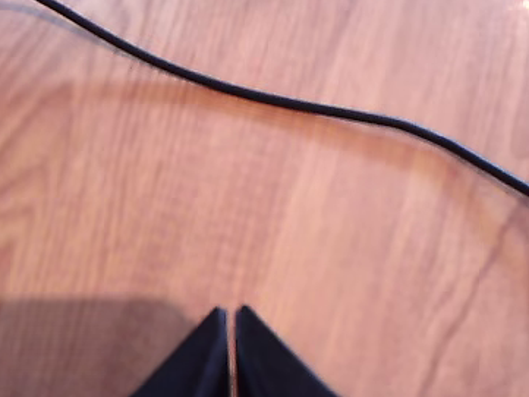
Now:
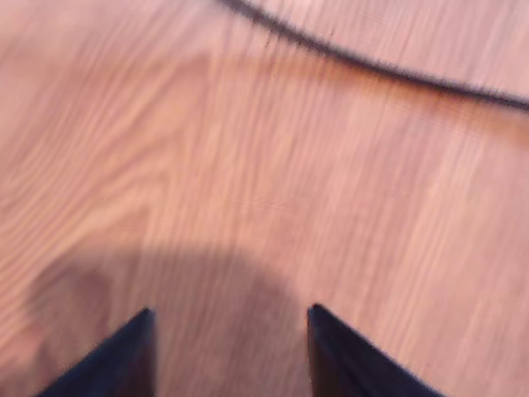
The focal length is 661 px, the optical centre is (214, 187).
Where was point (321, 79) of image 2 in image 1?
[183, 103]
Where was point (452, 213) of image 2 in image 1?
[311, 225]
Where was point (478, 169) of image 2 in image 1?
[333, 182]
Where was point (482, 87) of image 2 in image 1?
[332, 104]
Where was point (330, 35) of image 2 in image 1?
[189, 62]
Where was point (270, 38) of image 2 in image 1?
[132, 65]
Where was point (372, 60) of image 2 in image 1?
[231, 83]
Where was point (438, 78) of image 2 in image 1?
[293, 97]
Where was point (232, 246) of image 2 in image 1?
[100, 276]
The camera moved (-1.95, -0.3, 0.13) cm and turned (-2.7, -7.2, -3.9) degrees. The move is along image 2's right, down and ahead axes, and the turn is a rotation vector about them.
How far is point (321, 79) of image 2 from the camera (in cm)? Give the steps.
Match in image 1: (183, 103)
Lens distortion: small
With the camera's turn undone = (183, 103) rotated by (2.7, 7.2, 3.9) degrees = (273, 72)
Parallax in x = 273 - 321 = -48 px
Pixels from centre = 273 - 214 = 59 px
Depth = (focal length * move right - pixels from centre * move ahead) / parallax = (661 * (-1.95) - 59 * 0.13) / (-48) = (-1288.95 - 7.67) / (-48) = -1296.62 / (-48) = 27.0 cm
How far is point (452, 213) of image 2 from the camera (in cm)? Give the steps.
Match in image 1: (311, 225)
Lens distortion: small
With the camera's turn undone = (311, 225) rotated by (2.7, 7.2, 3.9) degrees = (396, 204)
Parallax in x = 396 - 452 = -56 px
Pixels from centre = 396 - 214 = 182 px
Depth = (focal length * move right - pixels from centre * move ahead) / parallax = (661 * (-1.95) - 182 * 0.13) / (-56) = (-1288.95 - 23.66) / (-56) = -1312.61 / (-56) = 23.4 cm
